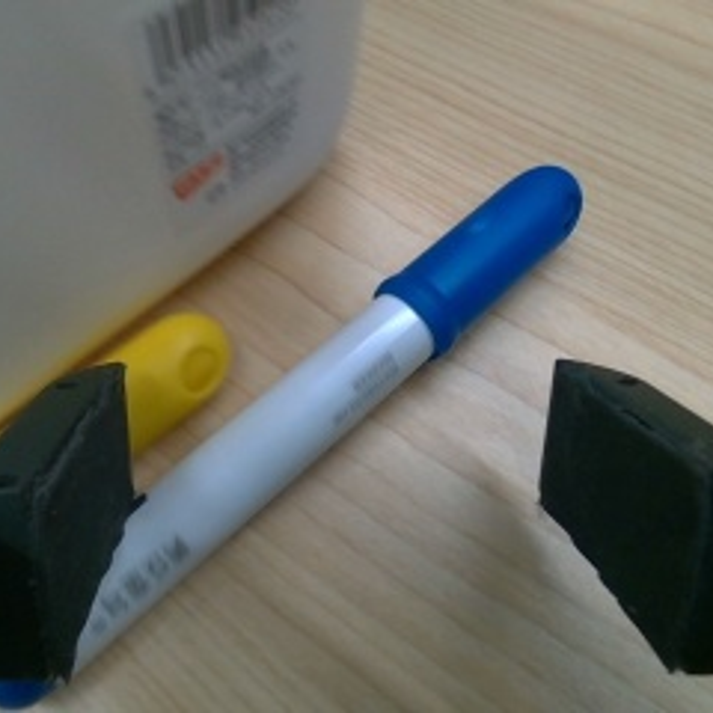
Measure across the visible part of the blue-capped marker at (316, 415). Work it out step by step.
Physical span ≈ 1.4 cm
Edge pixels: (284, 378), (337, 438)
Apparent span = sqrt((337 - 284)^2 + (438 - 378)^2) = 80 px
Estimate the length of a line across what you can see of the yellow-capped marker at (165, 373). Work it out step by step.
Physical span ≈ 1.6 cm
Edge pixels: (140, 335), (191, 411)
Apparent span = sqrt((191 - 140)^2 + (411 - 335)^2) = 92 px
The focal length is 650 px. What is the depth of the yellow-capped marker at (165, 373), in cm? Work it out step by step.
Distance from the camera = focal length * physical span / apparent span = 650 * 1.6 / 92 = 11.3 cm
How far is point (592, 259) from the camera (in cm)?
13.3
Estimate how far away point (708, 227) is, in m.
0.14
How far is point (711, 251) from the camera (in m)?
0.13
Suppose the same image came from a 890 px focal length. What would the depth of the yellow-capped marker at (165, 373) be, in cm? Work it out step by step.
Distance from the camera = focal length * physical span / apparent span = 890 * 1.6 / 92 = 15.5 cm
